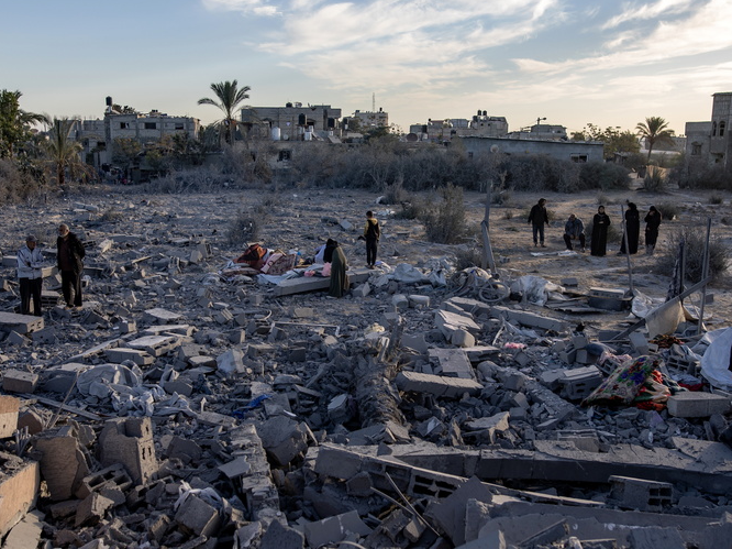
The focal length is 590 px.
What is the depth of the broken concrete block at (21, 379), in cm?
560.0
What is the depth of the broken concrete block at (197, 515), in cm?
358.2
